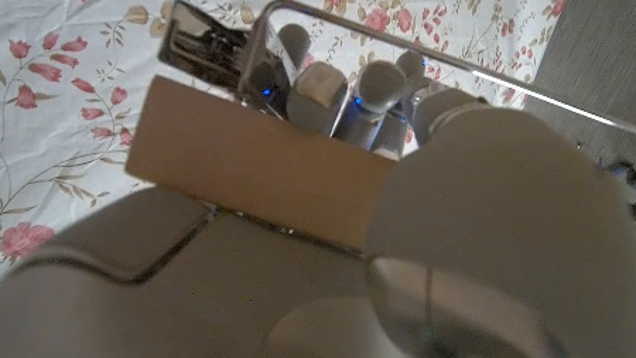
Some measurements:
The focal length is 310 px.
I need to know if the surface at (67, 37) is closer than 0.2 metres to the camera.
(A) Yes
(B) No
B
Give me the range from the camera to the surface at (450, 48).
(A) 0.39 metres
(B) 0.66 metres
B
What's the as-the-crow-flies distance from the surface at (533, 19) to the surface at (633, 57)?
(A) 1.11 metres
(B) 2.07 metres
A
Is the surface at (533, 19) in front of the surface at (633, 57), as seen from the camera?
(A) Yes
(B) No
A
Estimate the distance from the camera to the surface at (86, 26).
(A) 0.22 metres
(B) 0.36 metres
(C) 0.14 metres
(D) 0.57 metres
B
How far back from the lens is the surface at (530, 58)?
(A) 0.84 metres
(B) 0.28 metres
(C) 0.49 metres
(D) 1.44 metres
A
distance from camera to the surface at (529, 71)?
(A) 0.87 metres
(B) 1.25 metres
A
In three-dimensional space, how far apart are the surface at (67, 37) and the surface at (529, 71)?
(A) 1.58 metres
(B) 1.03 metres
B
